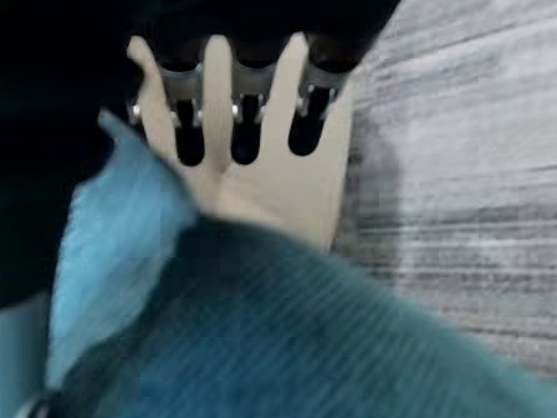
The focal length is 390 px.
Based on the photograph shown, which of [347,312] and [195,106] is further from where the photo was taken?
[195,106]

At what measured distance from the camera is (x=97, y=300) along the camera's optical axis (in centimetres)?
11.1

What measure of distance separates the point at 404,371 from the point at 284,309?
0.030m

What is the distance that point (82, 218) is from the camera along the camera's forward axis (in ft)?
0.431

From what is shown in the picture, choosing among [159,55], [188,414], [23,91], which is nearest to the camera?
[23,91]

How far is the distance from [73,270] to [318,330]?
0.078m

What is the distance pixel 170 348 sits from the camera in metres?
0.094

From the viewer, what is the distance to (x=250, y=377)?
3.40 inches

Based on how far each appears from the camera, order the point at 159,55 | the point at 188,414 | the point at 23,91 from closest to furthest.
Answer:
the point at 23,91, the point at 188,414, the point at 159,55

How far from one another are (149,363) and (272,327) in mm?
31

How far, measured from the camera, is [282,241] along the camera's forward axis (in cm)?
12.5

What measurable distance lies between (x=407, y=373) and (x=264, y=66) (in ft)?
0.316

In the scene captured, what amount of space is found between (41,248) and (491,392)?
10.0cm

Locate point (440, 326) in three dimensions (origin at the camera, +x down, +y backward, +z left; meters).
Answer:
(0.031, -0.110, -0.042)

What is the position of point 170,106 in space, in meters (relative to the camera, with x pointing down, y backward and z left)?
(-0.040, -0.150, 0.042)

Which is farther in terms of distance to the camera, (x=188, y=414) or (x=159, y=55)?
(x=159, y=55)

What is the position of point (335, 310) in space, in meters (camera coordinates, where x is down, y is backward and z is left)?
(0.026, -0.102, -0.014)

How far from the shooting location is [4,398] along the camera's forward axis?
6.3cm

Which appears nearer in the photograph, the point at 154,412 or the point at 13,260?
the point at 13,260

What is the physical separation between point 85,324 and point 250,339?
0.161ft

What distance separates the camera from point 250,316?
0.098m

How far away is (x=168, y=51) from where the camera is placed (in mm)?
109

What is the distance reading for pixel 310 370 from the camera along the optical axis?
88mm
